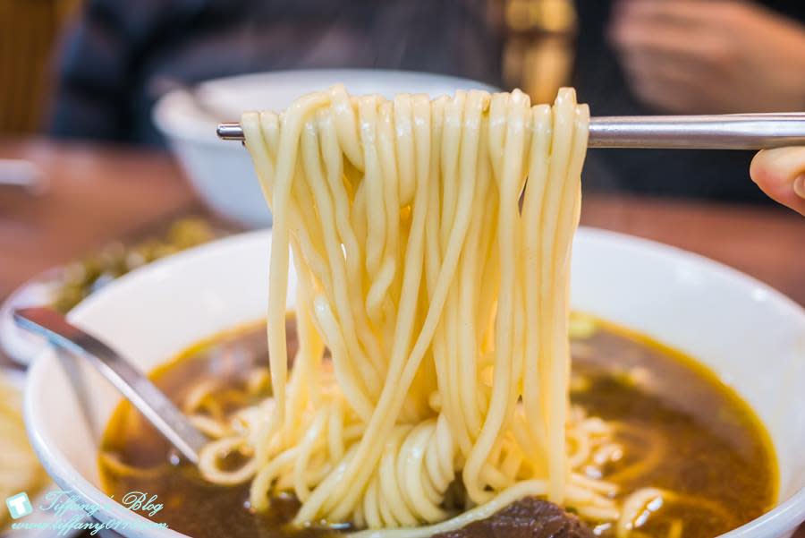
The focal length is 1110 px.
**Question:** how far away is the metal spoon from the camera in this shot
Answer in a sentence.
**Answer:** From the lens, the metal spoon is about 348 millimeters away.

